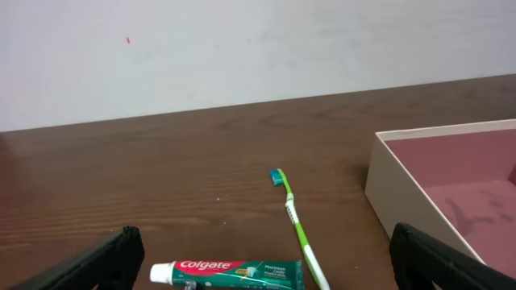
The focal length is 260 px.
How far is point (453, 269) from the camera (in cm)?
6.5
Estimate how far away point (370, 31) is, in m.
0.563
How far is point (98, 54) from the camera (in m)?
0.538
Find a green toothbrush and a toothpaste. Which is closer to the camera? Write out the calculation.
Green toothbrush: pixel (278, 176), depth ≈ 37.6 cm
Toothpaste: pixel (260, 274), depth ≈ 24.3 cm
Compare the depths: 24.3 < 37.6
Answer: toothpaste
